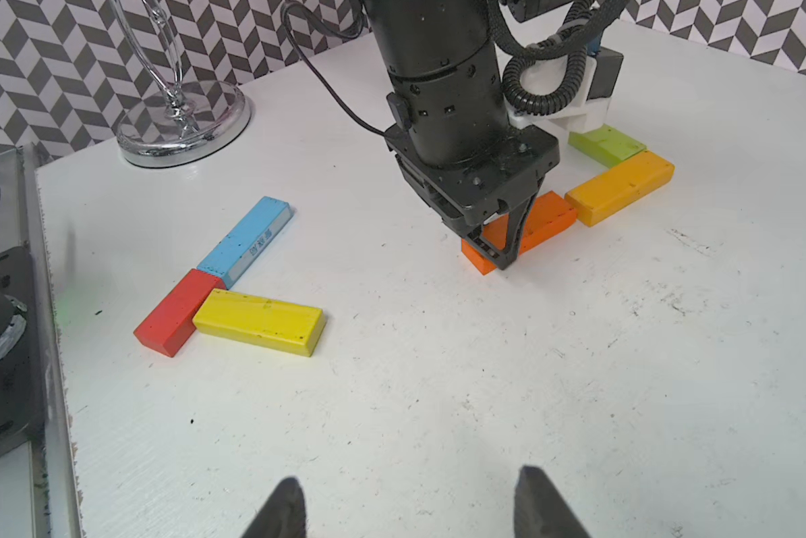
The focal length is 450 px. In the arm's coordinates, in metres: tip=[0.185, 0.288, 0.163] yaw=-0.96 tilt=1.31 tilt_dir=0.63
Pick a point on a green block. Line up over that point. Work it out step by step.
Green block: pixel (606, 144)
Where the gripper would land: below the picture
Error right in the picture ≈ 0.186 m
Error up in the picture ≈ 0.309 m
Picture right, in the arm's axes = (cos(yaw), sin(yaw)) = (cos(-0.96), sin(-0.96)) = (0.574, -0.819)
Picture up, in the arm's axes = (-sin(yaw), cos(yaw)) = (0.819, 0.574)
Move = error right × picture right + error up × picture up = 0.186 × (0.574, -0.819) + 0.309 × (0.819, 0.574) = (0.360, 0.025) m
Target = tip + move = (0.185, 0.288) + (0.360, 0.025) = (0.545, 0.313) m
Length of the move = √(0.360² + 0.025²) = 0.361 m
Lined up before the move (within 0.02 m)? 0.361 ≥ 0.02, so no
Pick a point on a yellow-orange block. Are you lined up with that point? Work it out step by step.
Yellow-orange block: pixel (619, 187)
Where the gripper would land: below the picture
Error right in the picture ≈ 0.174 m
Error up in the picture ≈ 0.250 m
Picture right, in the arm's axes = (cos(yaw), sin(yaw)) = (cos(-0.96), sin(-0.96)) = (0.574, -0.819)
Picture up, in the arm's axes = (-sin(yaw), cos(yaw)) = (0.819, 0.574)
Move = error right × picture right + error up × picture up = 0.174 × (0.574, -0.819) + 0.250 × (0.819, 0.574) = (0.305, 0.001) m
Target = tip + move = (0.185, 0.288) + (0.305, 0.001) = (0.490, 0.289) m
Length of the move = √(0.305² + 0.001²) = 0.305 m
Lined up (within 0.02 m)? 0.305 ≥ 0.02, so no
